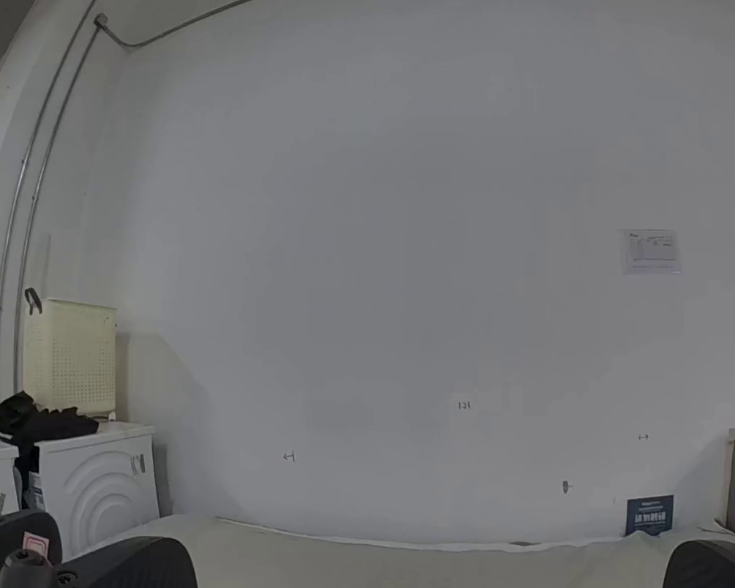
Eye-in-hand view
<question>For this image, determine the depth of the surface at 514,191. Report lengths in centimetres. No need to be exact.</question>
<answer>approximately 138 centimetres</answer>
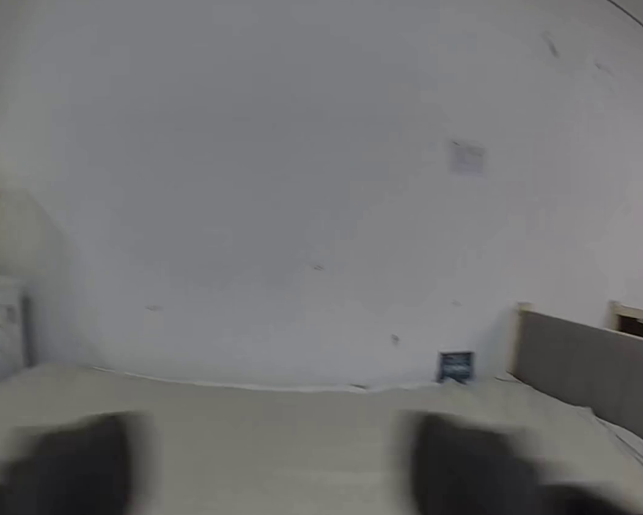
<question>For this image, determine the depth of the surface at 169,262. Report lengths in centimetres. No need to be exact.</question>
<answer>approximately 131 centimetres</answer>
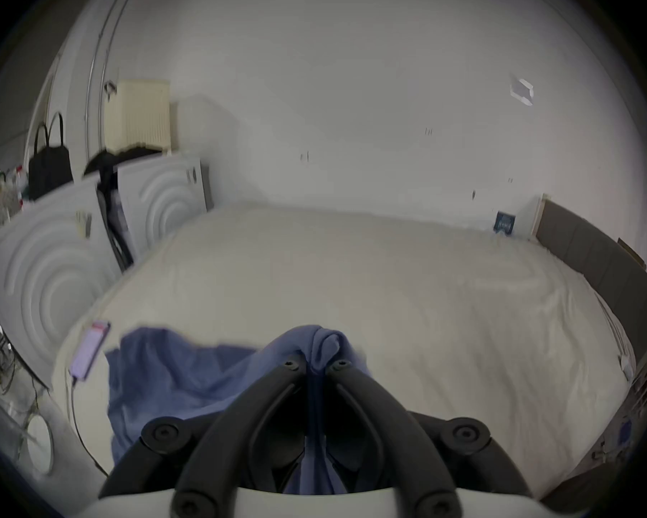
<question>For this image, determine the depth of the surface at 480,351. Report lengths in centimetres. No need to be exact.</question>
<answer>approximately 32 centimetres</answer>
